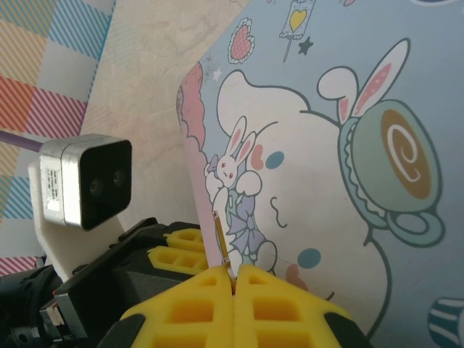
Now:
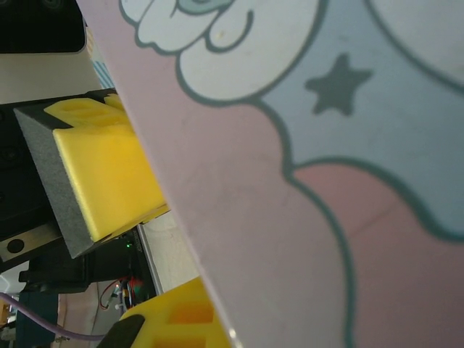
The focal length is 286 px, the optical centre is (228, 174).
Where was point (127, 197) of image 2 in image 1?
out of view
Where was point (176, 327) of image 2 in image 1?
on the gripper
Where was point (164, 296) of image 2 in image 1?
on the gripper
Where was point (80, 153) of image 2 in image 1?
out of view
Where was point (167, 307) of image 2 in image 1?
on the gripper
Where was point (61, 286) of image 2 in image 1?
out of view
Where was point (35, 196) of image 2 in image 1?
out of view
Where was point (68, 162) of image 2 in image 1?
out of view
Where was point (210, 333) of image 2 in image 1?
on the gripper
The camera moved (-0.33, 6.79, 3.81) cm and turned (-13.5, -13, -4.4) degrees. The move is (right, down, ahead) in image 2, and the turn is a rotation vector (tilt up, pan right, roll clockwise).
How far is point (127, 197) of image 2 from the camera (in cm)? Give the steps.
Match in image 1: out of view, so can't triangulate
Depth by eye ≈ 8.1 cm
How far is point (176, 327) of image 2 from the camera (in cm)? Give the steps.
Match in image 1: it moves with the camera, so can't triangulate
Depth by eye ≈ 6.0 cm
